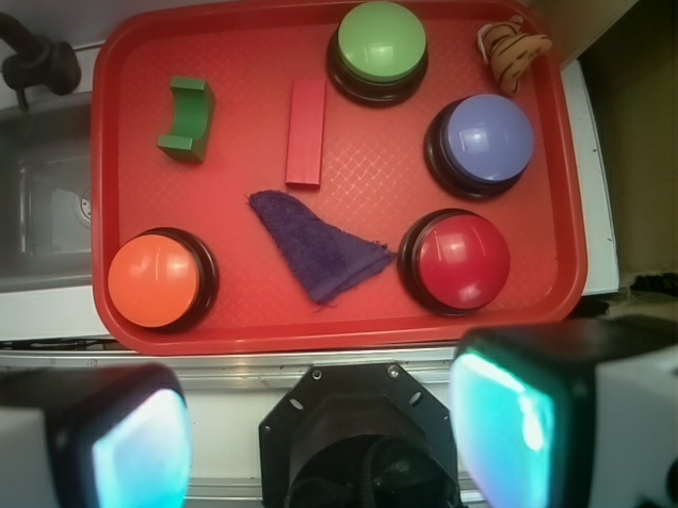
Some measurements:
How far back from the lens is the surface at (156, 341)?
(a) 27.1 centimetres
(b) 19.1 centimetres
(a) 27.1 centimetres
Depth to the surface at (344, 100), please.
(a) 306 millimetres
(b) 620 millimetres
(a) 306 millimetres
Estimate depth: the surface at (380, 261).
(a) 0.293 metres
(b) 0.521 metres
(a) 0.293 metres
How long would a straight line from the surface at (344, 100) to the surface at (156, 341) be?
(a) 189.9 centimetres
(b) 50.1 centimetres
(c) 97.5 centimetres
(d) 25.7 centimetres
(d) 25.7 centimetres
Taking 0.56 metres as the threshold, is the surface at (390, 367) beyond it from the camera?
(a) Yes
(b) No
(b) No
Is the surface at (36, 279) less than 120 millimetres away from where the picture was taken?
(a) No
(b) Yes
(a) No
